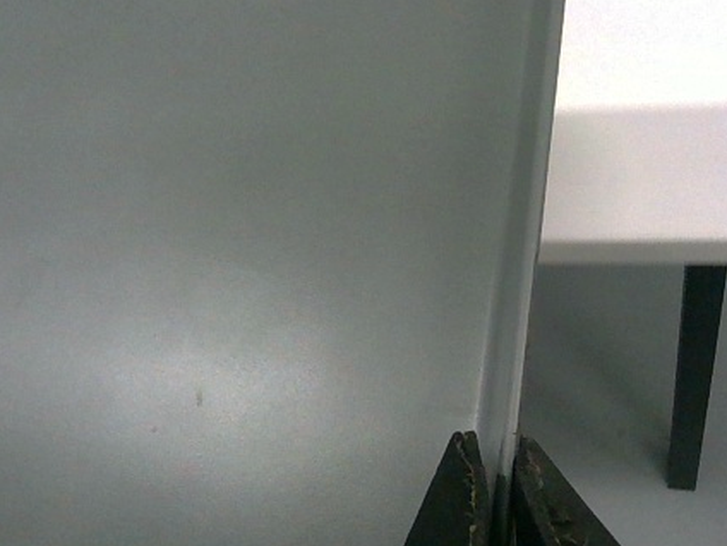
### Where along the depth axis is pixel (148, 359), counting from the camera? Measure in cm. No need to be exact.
14 centimetres, roughly.

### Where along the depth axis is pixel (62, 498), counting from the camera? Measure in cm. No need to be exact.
13 centimetres, roughly.

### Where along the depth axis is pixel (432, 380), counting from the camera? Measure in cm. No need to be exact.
11 centimetres, roughly.

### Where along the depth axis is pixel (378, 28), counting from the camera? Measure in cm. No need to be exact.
15 centimetres, roughly.

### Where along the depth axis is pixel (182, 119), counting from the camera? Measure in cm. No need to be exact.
16 centimetres, roughly.

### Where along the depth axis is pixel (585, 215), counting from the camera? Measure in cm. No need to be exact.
29 centimetres, roughly.

